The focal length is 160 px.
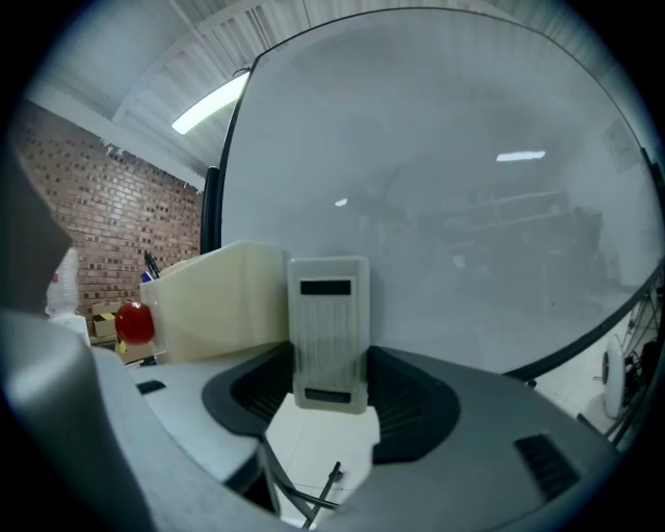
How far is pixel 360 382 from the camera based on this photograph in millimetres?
81

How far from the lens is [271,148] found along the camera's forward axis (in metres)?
0.15

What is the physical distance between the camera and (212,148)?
166.2cm

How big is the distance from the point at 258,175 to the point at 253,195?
26 millimetres

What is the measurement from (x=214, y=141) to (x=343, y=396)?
2828mm

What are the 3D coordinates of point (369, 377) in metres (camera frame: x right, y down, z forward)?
(0.024, 0.071, 0.081)

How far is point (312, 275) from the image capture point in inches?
3.52

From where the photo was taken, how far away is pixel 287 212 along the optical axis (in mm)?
136

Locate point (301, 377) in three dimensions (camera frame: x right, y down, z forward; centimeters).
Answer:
(-1.8, 7.7, 8.8)

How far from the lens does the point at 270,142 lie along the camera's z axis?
0.15 m

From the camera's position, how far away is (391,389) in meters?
0.06

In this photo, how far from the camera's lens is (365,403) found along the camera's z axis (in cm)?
7.9

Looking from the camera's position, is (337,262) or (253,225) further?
(253,225)

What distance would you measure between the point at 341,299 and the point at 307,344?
3.6 cm

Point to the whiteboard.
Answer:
(447, 197)

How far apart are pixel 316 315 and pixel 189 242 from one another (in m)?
2.50

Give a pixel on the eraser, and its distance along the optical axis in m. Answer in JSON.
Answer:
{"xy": [329, 333], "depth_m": 0.086}

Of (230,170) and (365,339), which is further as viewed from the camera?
(230,170)
